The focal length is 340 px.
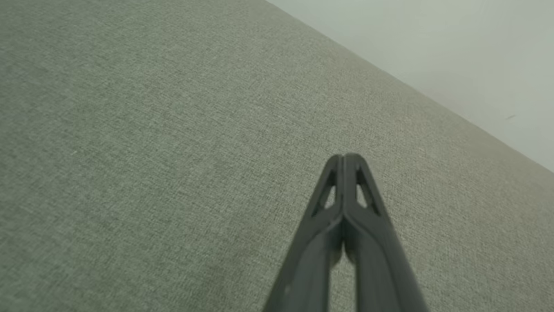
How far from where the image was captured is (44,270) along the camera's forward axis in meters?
0.148

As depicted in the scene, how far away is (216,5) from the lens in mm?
338

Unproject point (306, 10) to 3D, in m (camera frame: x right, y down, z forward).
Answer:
(0.047, -0.246, 0.553)

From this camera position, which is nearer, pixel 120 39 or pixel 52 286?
pixel 52 286

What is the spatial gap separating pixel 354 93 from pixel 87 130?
0.695ft

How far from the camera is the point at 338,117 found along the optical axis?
0.270 m

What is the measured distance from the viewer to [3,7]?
24.1 cm

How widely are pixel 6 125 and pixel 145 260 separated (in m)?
0.098

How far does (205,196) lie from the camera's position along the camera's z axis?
0.615 feet

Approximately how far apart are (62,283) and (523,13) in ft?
2.018

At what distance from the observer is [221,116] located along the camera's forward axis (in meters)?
0.227

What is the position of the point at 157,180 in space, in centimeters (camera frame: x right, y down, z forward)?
(-6.0, 1.2, 18.5)

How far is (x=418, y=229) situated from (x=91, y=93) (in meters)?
0.217

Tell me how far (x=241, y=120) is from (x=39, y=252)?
0.402 feet

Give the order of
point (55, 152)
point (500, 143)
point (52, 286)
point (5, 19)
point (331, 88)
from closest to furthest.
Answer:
point (52, 286)
point (55, 152)
point (5, 19)
point (331, 88)
point (500, 143)

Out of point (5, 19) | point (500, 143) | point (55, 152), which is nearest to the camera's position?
point (55, 152)

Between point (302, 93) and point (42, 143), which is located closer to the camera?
point (42, 143)

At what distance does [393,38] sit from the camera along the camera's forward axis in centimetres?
53.5

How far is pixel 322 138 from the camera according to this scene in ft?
0.806

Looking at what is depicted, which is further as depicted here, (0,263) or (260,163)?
(260,163)

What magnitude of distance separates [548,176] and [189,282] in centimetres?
45.6

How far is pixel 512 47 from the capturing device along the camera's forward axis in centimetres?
48.2

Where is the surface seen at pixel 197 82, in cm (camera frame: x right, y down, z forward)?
(-5.5, -5.1, 24.3)
